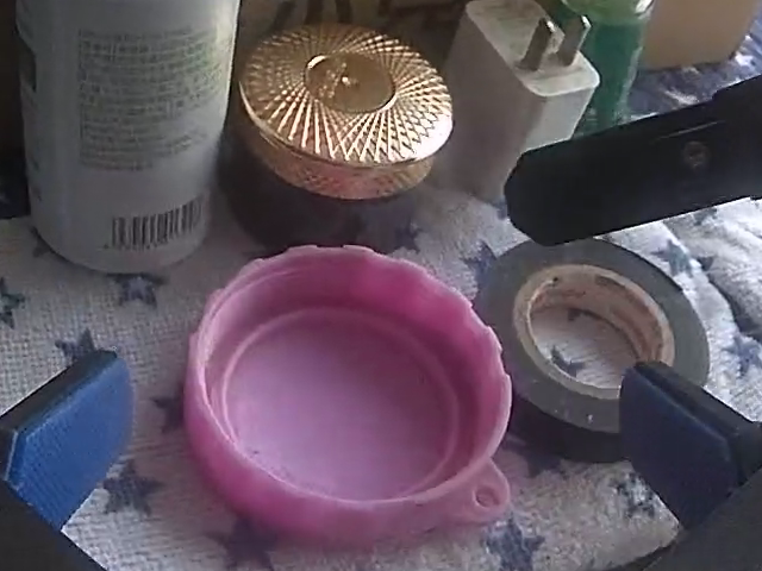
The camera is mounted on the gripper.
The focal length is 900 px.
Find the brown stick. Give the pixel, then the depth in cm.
I can't tell, because I don't see any brown stick.
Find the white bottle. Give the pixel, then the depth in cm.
<131, 44>, 17.6 centimetres
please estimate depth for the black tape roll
23.6 centimetres from the camera.
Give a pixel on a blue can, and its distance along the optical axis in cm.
This image doesn't seem to have a blue can in it.
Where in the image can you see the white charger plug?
<524, 92>
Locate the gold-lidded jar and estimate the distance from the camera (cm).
<345, 115>, 22.1 centimetres
